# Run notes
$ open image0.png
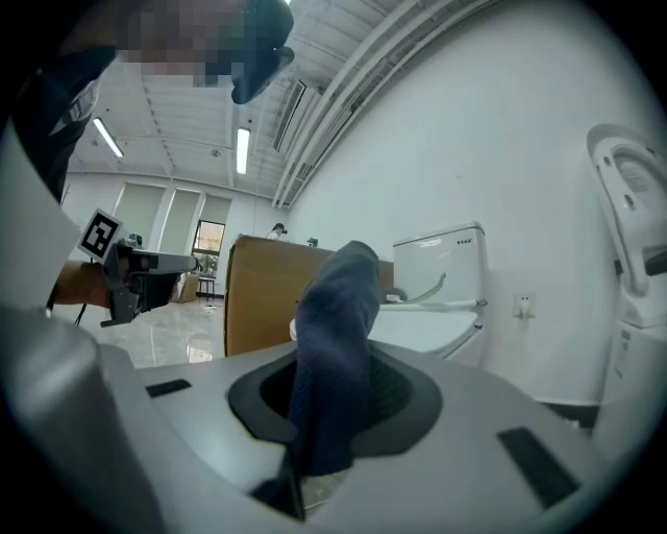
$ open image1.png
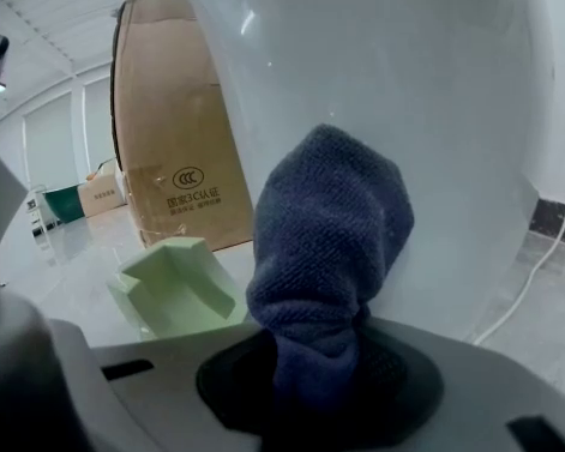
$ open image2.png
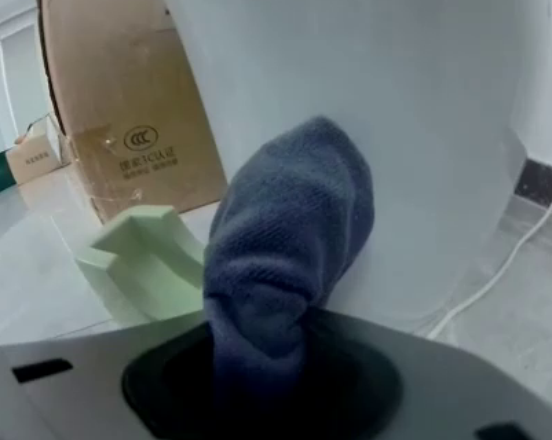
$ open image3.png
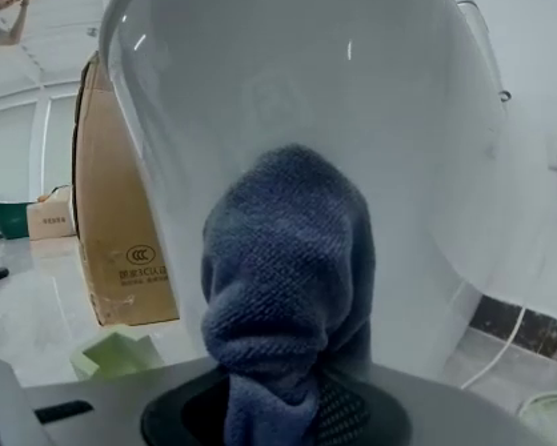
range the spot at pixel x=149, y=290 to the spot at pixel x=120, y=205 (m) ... 0.20
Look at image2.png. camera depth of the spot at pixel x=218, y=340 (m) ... 0.07
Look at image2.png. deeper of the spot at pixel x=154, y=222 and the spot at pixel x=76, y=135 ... spot at pixel x=76, y=135
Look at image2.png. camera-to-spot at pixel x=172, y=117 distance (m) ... 0.34
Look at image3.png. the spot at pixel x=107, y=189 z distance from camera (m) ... 0.35
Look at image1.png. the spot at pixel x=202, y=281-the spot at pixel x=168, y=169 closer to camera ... spot at pixel x=202, y=281
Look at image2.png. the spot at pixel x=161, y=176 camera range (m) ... 0.37
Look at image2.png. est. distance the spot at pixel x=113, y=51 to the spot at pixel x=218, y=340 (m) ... 0.44
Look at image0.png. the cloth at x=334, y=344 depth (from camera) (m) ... 0.08
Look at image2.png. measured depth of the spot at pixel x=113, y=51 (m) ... 0.23
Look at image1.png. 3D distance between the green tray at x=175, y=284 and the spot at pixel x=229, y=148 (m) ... 0.29
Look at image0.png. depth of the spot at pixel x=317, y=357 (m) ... 0.07
